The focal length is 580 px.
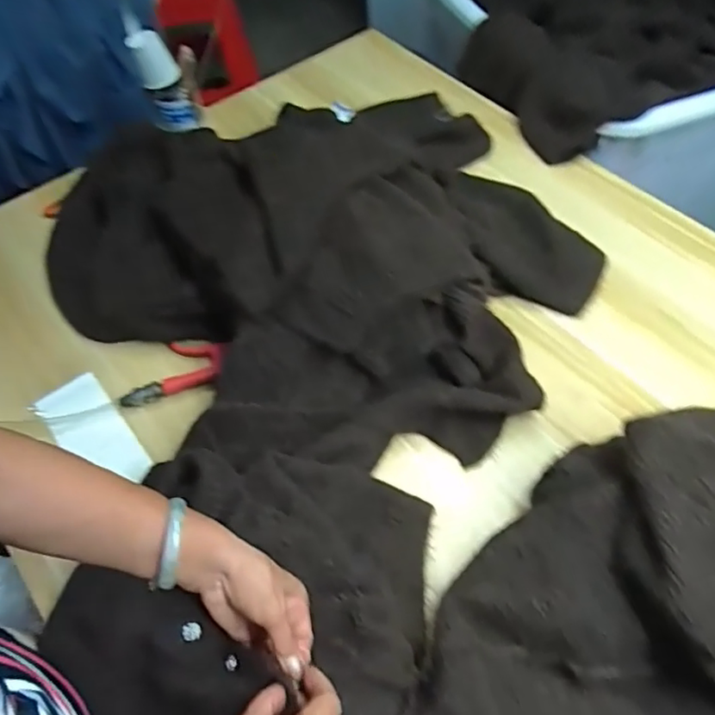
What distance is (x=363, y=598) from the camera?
532mm

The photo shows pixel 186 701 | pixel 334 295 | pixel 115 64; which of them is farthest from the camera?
pixel 115 64

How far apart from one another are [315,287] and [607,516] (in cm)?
35.7

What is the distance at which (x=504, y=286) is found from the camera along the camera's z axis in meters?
0.786

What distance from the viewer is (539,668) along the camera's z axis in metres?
0.516

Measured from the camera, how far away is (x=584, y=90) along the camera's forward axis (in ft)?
3.581

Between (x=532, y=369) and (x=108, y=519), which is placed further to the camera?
(x=532, y=369)

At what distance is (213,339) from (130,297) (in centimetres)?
11.2

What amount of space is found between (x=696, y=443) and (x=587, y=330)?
12.23 inches

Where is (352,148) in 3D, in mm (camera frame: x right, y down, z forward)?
(-6, -274, 755)

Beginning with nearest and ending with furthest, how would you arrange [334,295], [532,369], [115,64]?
1. [334,295]
2. [532,369]
3. [115,64]

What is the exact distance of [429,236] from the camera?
0.663m

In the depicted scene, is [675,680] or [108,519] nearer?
[108,519]

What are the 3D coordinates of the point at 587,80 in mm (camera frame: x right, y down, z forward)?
(431, -520, 1081)

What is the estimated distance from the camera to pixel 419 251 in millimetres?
648

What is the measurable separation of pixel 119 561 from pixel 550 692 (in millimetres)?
382

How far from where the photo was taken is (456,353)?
0.663 metres

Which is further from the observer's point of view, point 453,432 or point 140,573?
point 453,432

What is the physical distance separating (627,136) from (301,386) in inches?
27.73

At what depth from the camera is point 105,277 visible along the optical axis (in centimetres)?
73.9

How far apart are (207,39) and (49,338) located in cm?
135.2

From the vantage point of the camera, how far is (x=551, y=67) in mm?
1061

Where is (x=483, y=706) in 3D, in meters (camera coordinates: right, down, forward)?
(0.105, 0.292, 0.481)
